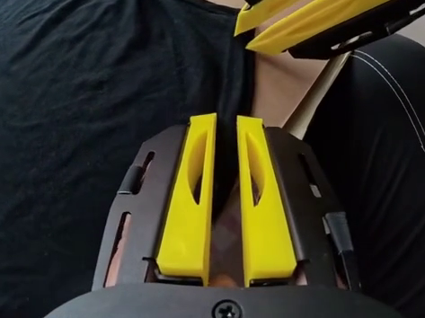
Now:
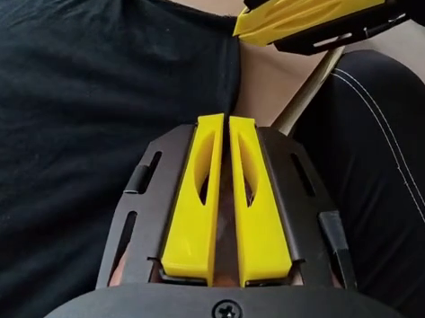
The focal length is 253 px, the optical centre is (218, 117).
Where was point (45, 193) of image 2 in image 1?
[66, 190]
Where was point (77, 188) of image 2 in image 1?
[100, 183]
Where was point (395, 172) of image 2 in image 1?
[420, 156]
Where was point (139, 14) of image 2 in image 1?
[154, 4]
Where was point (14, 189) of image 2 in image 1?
[34, 188]
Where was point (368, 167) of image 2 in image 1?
[393, 151]
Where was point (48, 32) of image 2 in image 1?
[60, 26]
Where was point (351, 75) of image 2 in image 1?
[372, 56]
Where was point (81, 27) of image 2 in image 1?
[94, 19]
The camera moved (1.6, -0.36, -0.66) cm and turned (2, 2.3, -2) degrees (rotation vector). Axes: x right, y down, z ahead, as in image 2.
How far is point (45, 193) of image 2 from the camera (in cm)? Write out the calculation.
Same point in image 1: (66, 190)
Lens distortion: too large to triangulate
Depth ≈ 23.2 cm
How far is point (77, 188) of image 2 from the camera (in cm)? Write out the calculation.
Same point in image 1: (100, 183)
Lens distortion: too large to triangulate
Depth ≈ 24.0 cm
